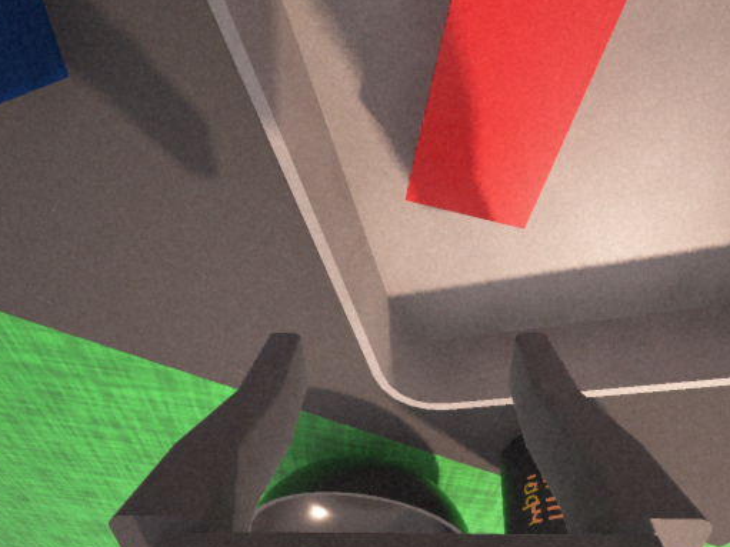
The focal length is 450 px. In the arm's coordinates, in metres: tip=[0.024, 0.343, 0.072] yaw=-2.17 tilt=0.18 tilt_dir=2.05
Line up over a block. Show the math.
Block: at (516, 67)
Going straight down, the gripper lands at: (419, 266)
Gap right in the image ≈ 0.024 m
Gap up in the image ≈ 0.077 m
Image right, in the arm's axes = (cos(yaw), sin(yaw)) = (cos(-2.17), sin(-2.17)) = (-0.564, -0.826)
Image up, in the arm's axes = (-sin(yaw), cos(yaw)) = (0.826, -0.564)
Move = gap right · image right + gap up · image up = 0.024 · (-0.564, -0.826) + 0.077 · (0.826, -0.564) = (0.050, -0.063) m
Target = tip + move = (0.024, 0.343) + (0.050, -0.063) = (0.074, 0.280) m
Distance to move = √(0.050² + (-0.063)²) = 0.080 m
Already lined up (within 0.02 m)? 0.080 ≥ 0.02, so no
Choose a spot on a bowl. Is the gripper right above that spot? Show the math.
Bowl: at (353, 509)
Going straight down, the gripper lands at: (419, 266)
Gap right in the image ≈ -0.043 m
Gap up in the image ≈ -0.208 m
Image right, in the arm's axes = (cos(yaw), sin(yaw)) = (cos(-2.17), sin(-2.17)) = (-0.564, -0.826)
Image up, in the arm's axes = (-sin(yaw), cos(yaw)) = (0.826, -0.564)
Move = gap right · image right + gap up · image up = -0.043 · (-0.564, -0.826) + (-0.208) · (0.826, -0.564) = (-0.148, 0.153) m
Target = tip + move = (0.024, 0.343) + (-0.148, 0.153) = (-0.124, 0.496) m
Distance to move = √((-0.148)² + 0.153²) = 0.213 m
Lined up (within 0.02 m)? 0.213 ≥ 0.02, so no
